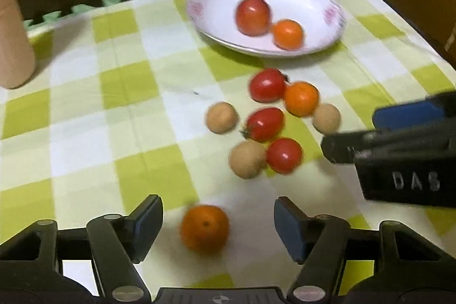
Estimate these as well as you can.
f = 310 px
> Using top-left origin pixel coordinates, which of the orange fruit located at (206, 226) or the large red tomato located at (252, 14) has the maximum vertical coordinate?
the orange fruit
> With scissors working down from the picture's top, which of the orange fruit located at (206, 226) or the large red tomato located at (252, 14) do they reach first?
the large red tomato
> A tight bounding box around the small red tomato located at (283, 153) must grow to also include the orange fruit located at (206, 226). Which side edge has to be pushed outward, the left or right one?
left
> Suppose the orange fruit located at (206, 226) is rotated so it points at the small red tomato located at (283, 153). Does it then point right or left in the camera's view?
right
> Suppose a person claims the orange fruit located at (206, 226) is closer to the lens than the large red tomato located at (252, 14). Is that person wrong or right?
right
